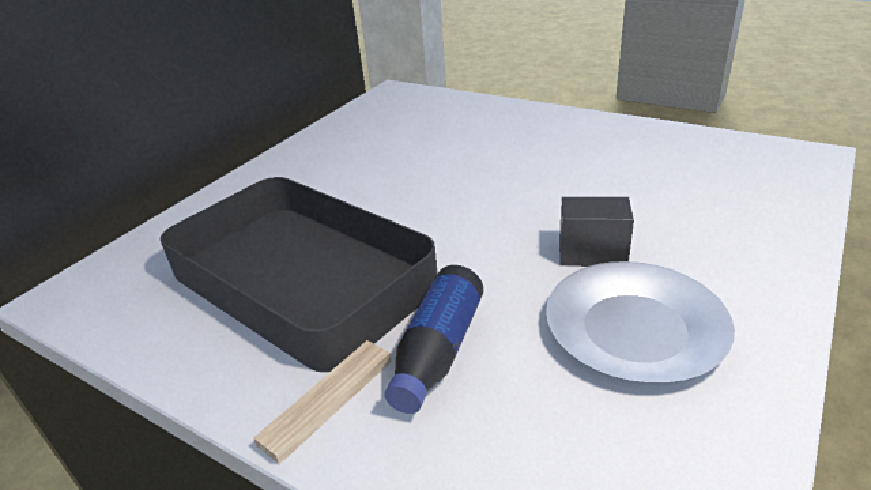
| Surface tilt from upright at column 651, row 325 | 90° |
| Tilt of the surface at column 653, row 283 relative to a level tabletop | 23° |
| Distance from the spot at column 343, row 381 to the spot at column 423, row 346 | 8 cm |
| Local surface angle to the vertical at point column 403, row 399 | 0° |
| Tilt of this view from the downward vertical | 55° |
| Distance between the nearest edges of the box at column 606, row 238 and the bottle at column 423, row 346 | 10 cm |
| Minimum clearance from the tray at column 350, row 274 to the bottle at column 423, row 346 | 1 cm |
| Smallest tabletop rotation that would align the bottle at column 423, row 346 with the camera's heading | 23° |
